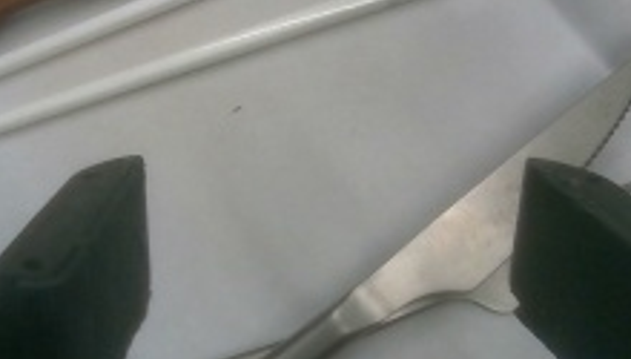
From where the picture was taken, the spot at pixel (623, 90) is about 189mm away.
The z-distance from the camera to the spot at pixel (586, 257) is 85mm.
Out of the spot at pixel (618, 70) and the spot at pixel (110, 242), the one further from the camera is the spot at pixel (618, 70).
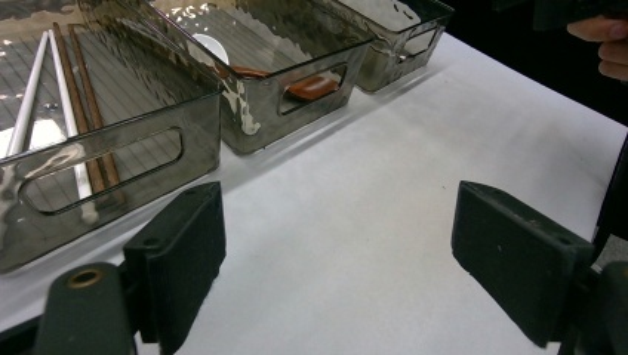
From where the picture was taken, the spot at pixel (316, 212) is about 251mm away.
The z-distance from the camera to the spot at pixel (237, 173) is 259mm.
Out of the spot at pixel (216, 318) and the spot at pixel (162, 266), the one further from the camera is the spot at pixel (216, 318).
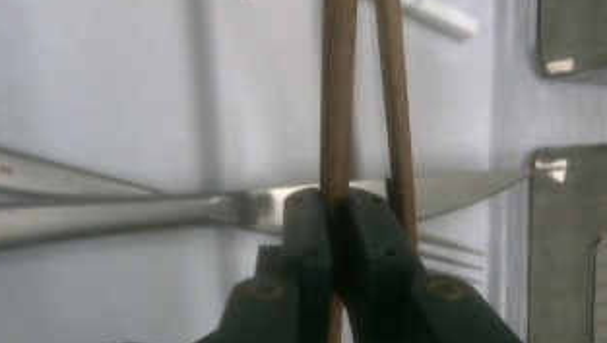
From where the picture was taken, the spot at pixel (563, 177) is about 179mm away.
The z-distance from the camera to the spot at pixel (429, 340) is 61mm.
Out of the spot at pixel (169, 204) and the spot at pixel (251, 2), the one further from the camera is the spot at pixel (251, 2).
